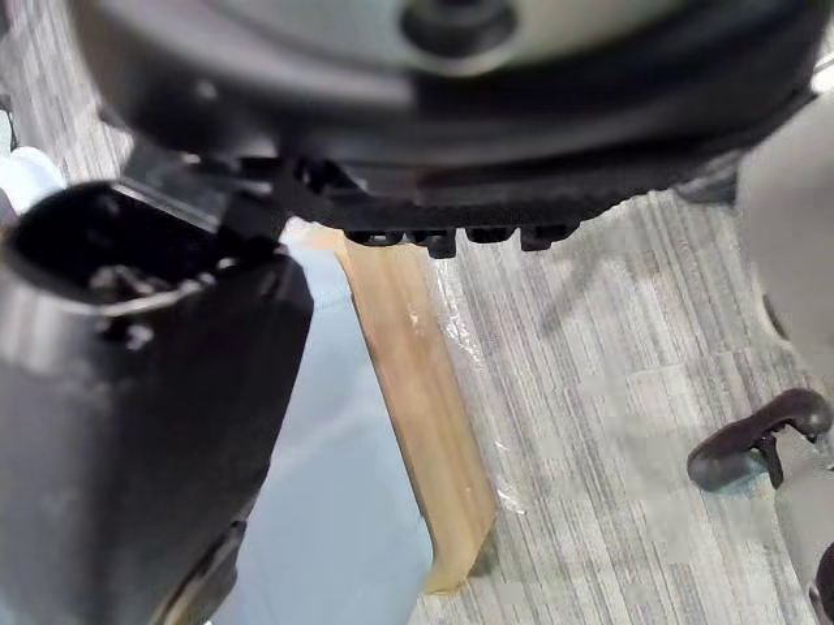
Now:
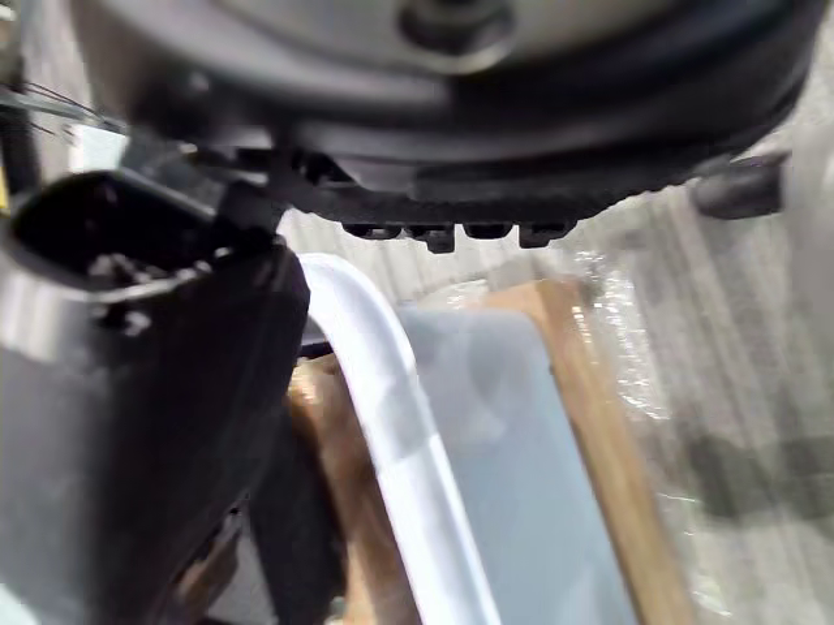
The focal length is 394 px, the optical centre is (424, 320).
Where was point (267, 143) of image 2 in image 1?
on the gripper
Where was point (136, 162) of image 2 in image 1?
on the gripper
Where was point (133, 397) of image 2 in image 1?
on the gripper
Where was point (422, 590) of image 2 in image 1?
hidden
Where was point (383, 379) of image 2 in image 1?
hidden
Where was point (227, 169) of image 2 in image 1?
on the gripper
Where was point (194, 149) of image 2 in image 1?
on the gripper
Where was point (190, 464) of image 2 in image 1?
on the gripper
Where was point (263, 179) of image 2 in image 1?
on the gripper
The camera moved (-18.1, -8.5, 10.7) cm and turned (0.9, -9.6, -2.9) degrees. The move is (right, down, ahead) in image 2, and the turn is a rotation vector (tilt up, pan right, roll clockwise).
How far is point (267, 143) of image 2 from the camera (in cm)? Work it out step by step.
Same point in image 1: it moves with the camera, so can't triangulate
Estimated depth: about 5.0 cm
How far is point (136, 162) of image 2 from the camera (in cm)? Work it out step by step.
Same point in image 1: it moves with the camera, so can't triangulate
Estimated depth: about 5.0 cm
